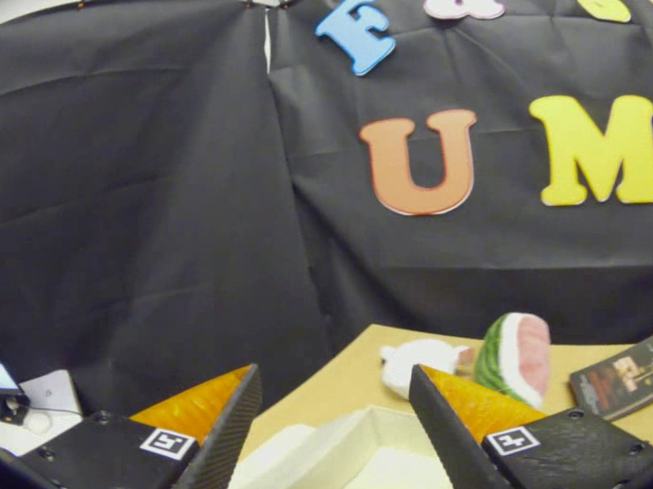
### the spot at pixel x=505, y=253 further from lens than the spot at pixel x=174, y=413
Yes.

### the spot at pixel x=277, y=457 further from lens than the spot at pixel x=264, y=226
No.

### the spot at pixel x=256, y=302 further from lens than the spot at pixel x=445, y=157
Yes.

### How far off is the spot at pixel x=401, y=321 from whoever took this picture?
Around 36.1 in.

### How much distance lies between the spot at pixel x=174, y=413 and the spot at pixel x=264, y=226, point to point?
Around 34.1 in.

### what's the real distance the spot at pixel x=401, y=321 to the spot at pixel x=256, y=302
Around 18.0 in.

